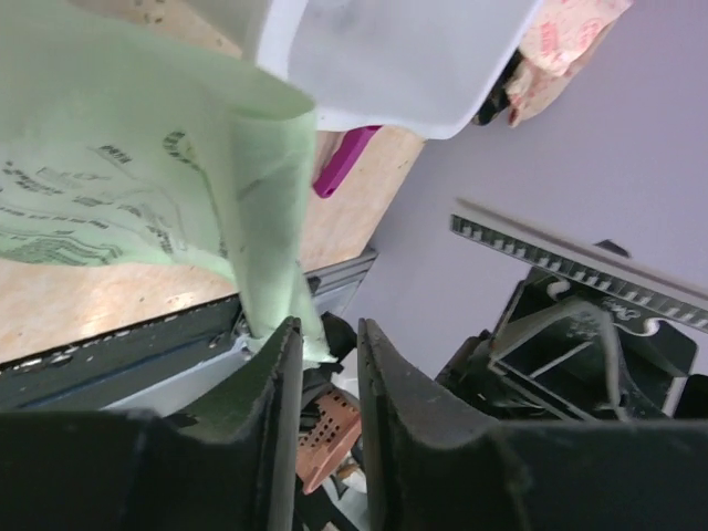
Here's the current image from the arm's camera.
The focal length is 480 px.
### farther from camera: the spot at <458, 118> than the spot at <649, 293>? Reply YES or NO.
YES.

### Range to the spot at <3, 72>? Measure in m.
0.163 metres.

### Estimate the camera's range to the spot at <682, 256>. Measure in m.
0.754 metres.

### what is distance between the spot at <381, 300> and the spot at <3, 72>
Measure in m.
0.893 metres.

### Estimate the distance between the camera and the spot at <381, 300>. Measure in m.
1.025 metres.

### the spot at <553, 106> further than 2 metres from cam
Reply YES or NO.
NO.

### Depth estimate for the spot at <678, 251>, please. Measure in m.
0.755 metres.

